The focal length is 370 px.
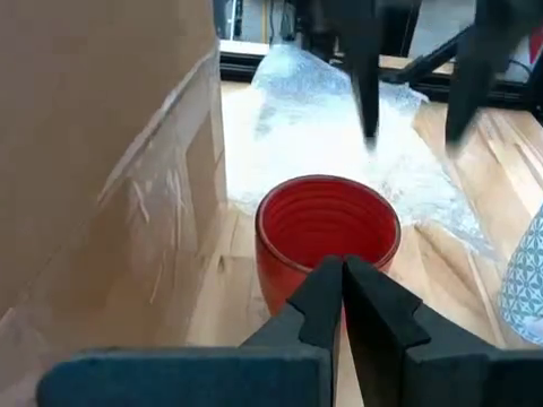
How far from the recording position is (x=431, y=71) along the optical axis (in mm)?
564

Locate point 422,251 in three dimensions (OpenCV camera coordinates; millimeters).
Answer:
(147, 47, 341)

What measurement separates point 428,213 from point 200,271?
0.796ft

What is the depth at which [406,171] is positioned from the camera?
0.434 m

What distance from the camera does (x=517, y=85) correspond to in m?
0.569

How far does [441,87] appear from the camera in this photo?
57.4cm

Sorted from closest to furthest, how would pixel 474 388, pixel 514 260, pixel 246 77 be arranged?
1. pixel 474 388
2. pixel 514 260
3. pixel 246 77

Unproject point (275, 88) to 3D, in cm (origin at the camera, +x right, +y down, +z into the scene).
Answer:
(0.8, -18.0, 57.9)

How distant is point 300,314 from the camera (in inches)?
2.68

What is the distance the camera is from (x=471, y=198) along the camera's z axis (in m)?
0.398

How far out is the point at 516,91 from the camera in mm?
567

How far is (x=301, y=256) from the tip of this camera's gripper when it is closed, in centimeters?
16.7

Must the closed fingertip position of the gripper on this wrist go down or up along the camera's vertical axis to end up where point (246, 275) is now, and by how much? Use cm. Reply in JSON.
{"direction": "down", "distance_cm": 4.2}

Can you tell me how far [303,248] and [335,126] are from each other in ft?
0.917

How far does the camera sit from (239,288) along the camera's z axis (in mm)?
311

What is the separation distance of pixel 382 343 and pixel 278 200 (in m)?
0.181

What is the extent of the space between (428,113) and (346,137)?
158 mm

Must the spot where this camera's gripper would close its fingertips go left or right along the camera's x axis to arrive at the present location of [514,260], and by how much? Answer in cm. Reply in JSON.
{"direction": "right", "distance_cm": 17.1}

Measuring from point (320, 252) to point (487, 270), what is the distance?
0.174 meters

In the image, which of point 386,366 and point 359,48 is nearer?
point 386,366

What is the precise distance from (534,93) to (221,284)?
0.572 m

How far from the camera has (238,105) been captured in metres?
0.538

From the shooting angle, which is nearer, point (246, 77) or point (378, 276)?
point (378, 276)

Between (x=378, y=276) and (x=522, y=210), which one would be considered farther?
(x=522, y=210)

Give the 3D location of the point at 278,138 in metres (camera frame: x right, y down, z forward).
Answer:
(0.011, -0.084, 0.478)

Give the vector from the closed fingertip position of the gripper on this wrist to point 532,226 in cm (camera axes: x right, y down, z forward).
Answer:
(17.1, -0.3, 14.3)

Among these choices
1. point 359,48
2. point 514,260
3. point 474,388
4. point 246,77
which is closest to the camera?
point 474,388
